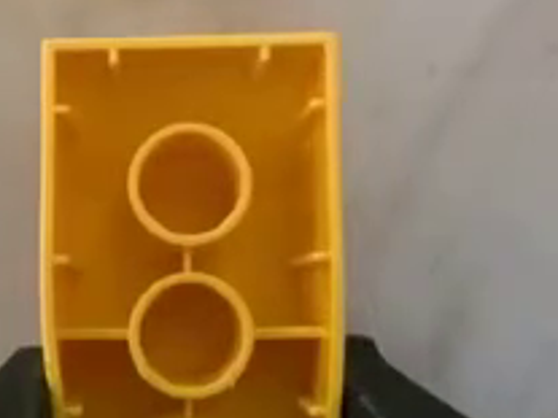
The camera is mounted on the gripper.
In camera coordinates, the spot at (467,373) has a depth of 4.7 in.
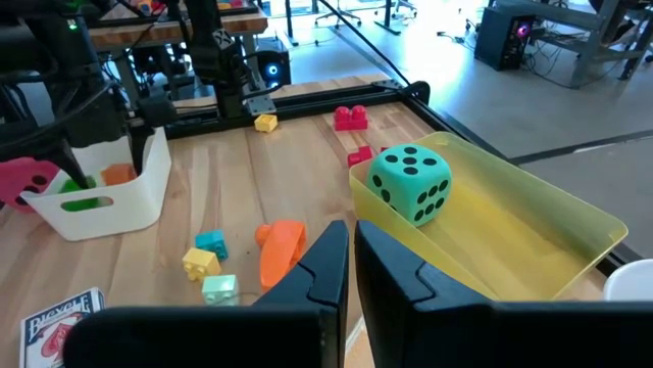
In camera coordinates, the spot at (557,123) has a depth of 93.6 in.
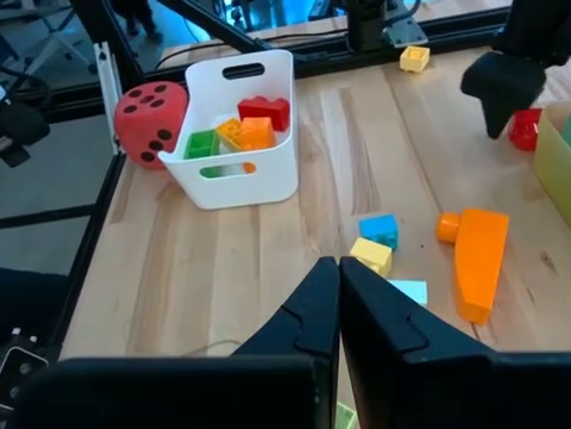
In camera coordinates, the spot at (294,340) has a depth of 2.5 in.
